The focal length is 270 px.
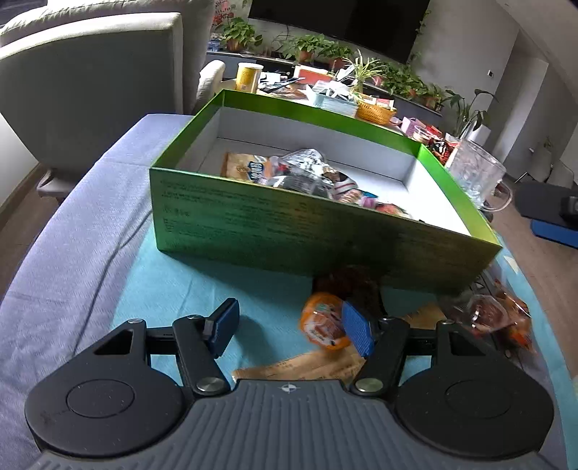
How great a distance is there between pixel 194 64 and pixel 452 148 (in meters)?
0.987

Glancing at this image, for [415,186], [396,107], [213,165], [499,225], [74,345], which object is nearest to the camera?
[74,345]

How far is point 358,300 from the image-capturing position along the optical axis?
191mm

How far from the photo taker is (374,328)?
0.327 ft

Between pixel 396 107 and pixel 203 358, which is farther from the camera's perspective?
pixel 396 107

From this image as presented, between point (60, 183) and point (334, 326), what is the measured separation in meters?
0.958

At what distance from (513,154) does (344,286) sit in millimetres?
4699

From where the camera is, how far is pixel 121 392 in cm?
5.1

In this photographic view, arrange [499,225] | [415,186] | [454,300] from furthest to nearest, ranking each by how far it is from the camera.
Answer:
[499,225]
[415,186]
[454,300]

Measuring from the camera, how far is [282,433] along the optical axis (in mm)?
46

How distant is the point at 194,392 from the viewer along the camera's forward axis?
5.9 cm

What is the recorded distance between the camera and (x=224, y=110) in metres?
0.300

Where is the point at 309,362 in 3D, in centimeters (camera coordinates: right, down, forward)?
(1.2, 7.1, 15.0)

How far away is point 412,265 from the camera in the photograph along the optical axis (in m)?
0.192

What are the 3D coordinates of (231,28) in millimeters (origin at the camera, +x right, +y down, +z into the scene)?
(-474, -1773, 1693)

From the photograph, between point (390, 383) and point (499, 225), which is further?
point (499, 225)

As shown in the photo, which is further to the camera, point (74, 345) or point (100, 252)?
point (100, 252)

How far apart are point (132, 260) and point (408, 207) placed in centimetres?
30.8

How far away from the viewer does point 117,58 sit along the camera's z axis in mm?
334

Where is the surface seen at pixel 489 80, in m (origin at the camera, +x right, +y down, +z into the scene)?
(2.499, -2.009, 2.199)

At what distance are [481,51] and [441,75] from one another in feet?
2.392

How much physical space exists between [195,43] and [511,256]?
72.8 centimetres

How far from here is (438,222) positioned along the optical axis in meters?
0.278
